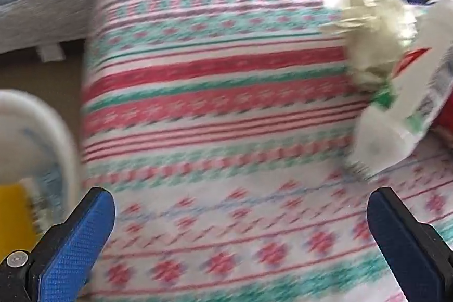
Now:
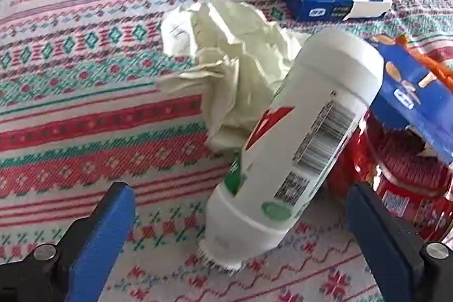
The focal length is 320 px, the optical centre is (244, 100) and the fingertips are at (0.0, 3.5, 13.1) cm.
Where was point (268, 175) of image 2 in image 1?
[409, 96]
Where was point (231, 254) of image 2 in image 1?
[380, 159]
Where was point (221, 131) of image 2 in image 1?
[364, 69]
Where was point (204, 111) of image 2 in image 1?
[344, 57]
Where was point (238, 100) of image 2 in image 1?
[378, 47]
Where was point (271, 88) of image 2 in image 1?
[398, 42]
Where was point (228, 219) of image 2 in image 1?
[381, 128]
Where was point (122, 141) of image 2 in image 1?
[271, 78]
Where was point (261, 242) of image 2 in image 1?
[402, 149]
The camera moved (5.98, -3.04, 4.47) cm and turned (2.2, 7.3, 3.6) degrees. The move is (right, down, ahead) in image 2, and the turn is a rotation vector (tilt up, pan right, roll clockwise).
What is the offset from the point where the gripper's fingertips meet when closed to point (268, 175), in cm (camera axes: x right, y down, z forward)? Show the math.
Match in image 1: (409, 96)
Lens distortion: too large to triangulate
Depth ≈ 11.7 cm
Right of the camera = (x − centre x) × depth ÷ focal length = (268 − 244) × 11.7 ÷ 320 = 0.9 cm
Down from the camera = (y − centre y) × depth ÷ focal length = (175 − 100) × 11.7 ÷ 320 = 2.7 cm
From the fingertips = (right, down, depth) − fingertips = (0.9, 2.7, 11.7) − (0.0, 3.5, 13.1) = (0.9, -0.8, -1.4) cm
Would the fingertips close on that exact spot? maybe
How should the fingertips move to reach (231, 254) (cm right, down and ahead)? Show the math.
Match in image 1: (380, 159)
Lens distortion: too large to triangulate
Depth ≈ 12.7 cm
Right of the camera ≈ -0.5 cm
Down from the camera ≈ 6.6 cm
From the fingertips = (right, down, depth) − fingertips = (-0.5, 6.6, 12.7) − (0.0, 3.5, 13.1) = (-0.5, 3.1, -0.4) cm
Would the fingertips close on that exact spot? no
